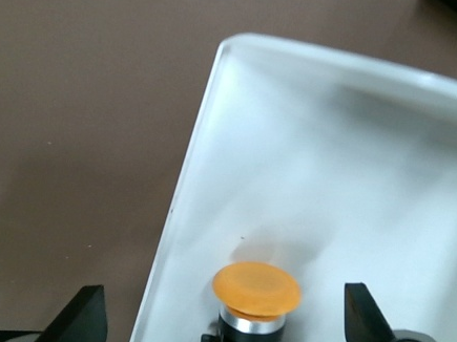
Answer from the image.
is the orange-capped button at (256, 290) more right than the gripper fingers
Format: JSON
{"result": true}
